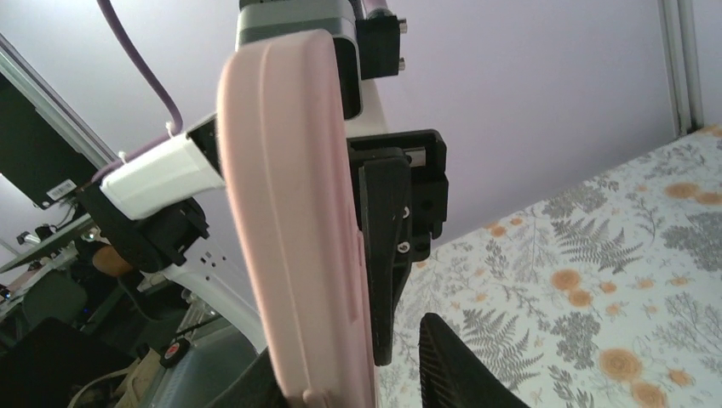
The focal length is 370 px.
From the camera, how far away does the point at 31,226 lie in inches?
126.74

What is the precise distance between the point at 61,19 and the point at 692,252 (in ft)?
3.371

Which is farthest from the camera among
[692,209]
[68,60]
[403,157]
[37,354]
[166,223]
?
[37,354]

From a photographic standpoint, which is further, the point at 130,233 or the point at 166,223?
the point at 166,223

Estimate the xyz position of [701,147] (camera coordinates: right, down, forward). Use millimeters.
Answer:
(582, -103, 621)

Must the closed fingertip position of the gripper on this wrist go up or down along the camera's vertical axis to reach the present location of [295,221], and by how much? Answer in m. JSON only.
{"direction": "up", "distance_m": 0.032}

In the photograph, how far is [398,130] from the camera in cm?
70.7

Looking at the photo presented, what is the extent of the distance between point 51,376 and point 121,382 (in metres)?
0.195

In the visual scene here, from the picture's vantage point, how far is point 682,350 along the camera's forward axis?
40.7 cm

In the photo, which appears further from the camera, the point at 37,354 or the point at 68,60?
the point at 37,354

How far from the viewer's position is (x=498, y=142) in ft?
2.363

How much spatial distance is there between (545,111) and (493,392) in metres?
0.743

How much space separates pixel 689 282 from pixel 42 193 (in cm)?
115.2

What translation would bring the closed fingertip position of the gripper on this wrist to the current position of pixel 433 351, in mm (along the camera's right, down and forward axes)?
(13, -5, -21)

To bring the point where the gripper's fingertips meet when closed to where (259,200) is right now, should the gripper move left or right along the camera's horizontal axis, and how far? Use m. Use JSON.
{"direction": "left", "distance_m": 0.016}

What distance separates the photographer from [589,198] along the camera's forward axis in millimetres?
657

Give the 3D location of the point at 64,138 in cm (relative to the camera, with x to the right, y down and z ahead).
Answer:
(-58.3, -13.4, 70.7)

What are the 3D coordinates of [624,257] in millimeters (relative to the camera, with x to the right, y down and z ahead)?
(384, 74, 531)

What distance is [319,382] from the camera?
6.0 centimetres

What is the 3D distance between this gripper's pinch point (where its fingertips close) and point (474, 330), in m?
0.524

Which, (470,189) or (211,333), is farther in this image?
(211,333)

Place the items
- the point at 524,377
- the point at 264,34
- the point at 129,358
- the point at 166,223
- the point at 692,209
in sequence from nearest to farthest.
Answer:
the point at 264,34 → the point at 166,223 → the point at 524,377 → the point at 692,209 → the point at 129,358

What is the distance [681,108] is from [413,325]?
646 millimetres

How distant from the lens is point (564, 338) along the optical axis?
48.4cm

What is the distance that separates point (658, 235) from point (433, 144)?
0.536m

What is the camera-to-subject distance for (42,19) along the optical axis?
60.7cm

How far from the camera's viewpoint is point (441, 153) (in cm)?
18.1
